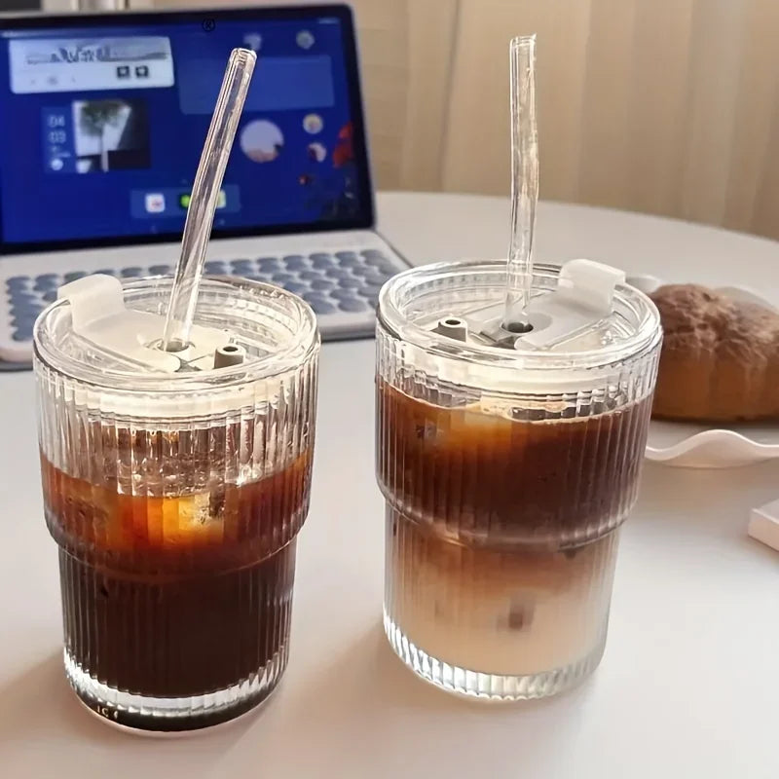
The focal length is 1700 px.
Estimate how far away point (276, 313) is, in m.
0.543
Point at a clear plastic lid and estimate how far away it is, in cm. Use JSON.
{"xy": [185, 378], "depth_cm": 48.6}
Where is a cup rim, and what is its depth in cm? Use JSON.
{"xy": [187, 379], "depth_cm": 48.6}
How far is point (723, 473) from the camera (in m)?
0.695
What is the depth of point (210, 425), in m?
0.493
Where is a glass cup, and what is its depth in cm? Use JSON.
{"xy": [178, 508], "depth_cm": 50.0}
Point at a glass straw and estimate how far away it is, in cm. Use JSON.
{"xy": [206, 198], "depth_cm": 51.9}
